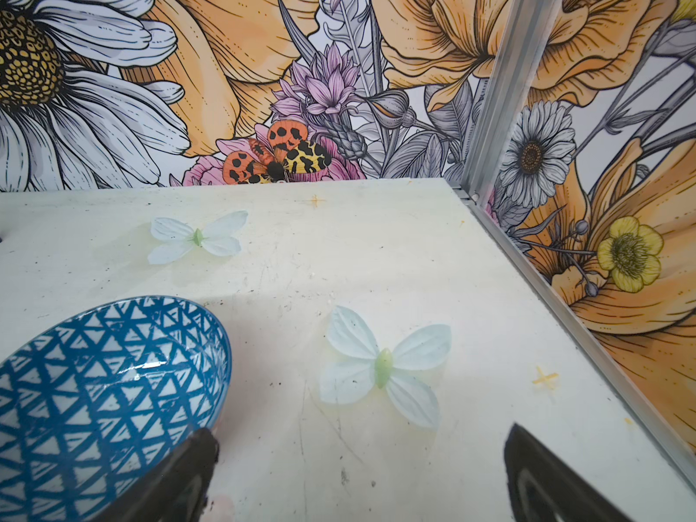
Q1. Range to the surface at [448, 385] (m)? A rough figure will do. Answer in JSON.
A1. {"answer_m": 0.21}

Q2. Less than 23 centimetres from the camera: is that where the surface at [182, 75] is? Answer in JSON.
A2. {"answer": false}

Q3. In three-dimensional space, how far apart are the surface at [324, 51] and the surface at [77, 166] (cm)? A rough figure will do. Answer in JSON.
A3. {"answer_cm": 34}

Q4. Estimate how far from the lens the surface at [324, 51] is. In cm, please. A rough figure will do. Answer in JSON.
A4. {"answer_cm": 36}

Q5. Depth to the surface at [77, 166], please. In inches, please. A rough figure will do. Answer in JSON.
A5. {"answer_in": 16}

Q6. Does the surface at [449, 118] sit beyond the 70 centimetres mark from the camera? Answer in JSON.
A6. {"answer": false}

